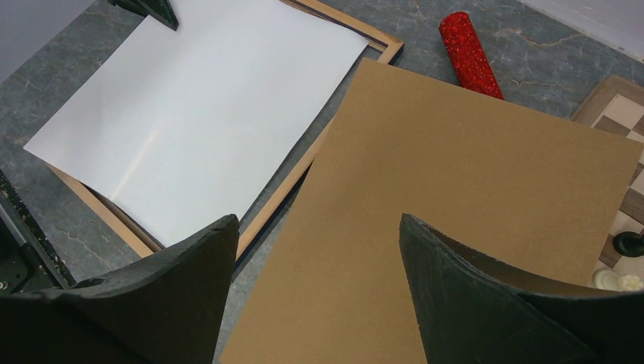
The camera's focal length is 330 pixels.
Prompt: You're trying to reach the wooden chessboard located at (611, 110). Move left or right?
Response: Right

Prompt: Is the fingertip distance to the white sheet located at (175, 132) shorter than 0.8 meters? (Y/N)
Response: Y

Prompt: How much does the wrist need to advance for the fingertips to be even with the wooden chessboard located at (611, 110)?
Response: 0.217 meters

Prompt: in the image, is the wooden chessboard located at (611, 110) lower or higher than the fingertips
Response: Higher

